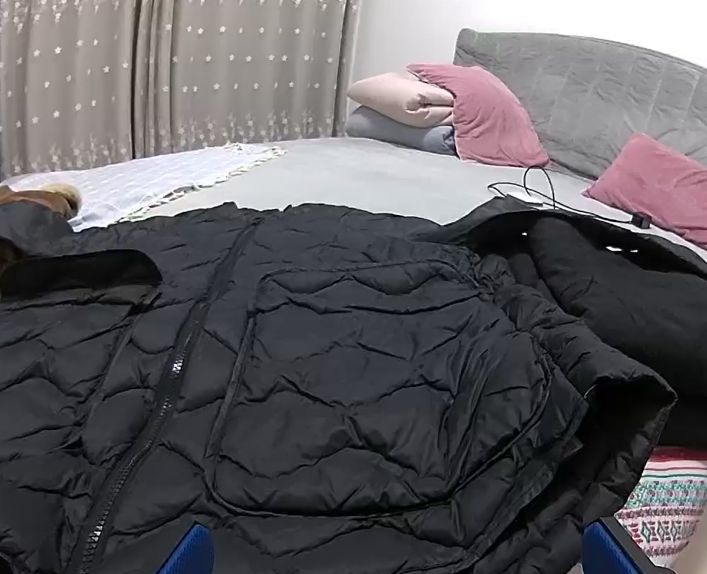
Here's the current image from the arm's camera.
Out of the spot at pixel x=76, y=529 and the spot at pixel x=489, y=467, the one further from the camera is the spot at pixel x=489, y=467.
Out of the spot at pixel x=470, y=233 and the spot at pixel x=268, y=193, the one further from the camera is the spot at pixel x=268, y=193.
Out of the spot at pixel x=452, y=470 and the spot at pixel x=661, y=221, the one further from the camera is the spot at pixel x=661, y=221.
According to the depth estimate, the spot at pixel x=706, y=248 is 110 centimeters from the camera.
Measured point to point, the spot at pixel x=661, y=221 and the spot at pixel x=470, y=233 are 114 centimeters apart.
